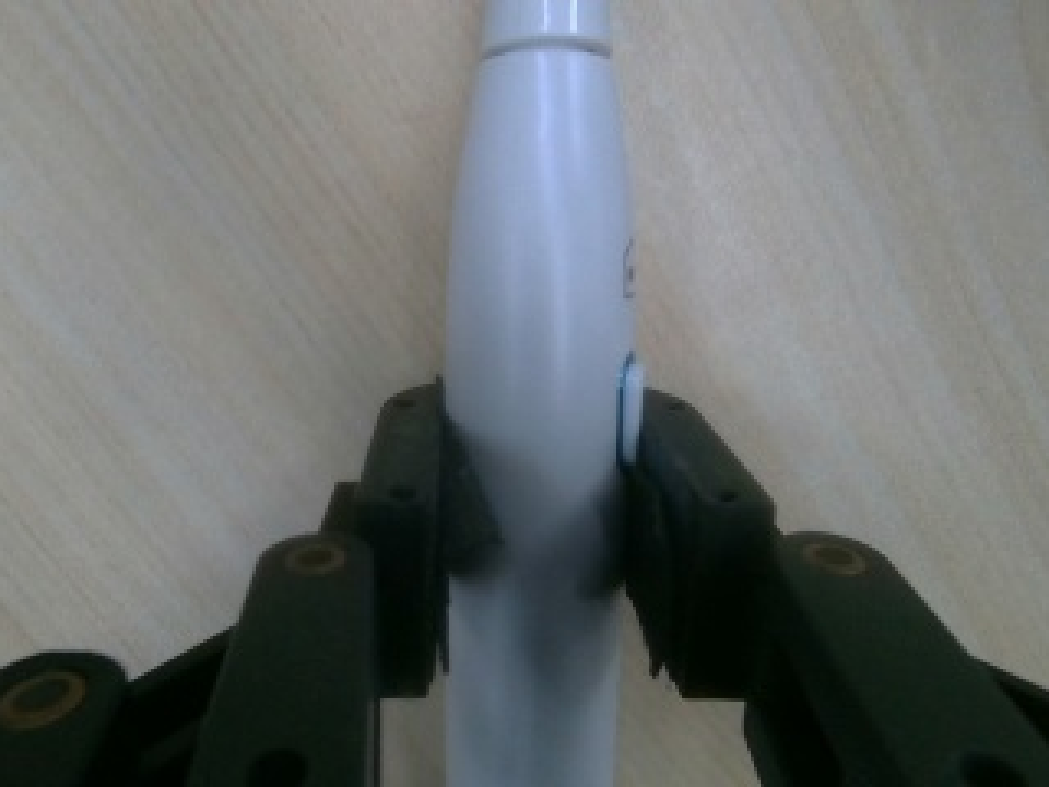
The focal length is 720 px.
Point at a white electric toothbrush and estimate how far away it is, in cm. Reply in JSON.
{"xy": [545, 385], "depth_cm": 8.4}
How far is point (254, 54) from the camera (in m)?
0.102
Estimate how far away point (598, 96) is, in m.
0.084
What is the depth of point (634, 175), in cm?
10.6
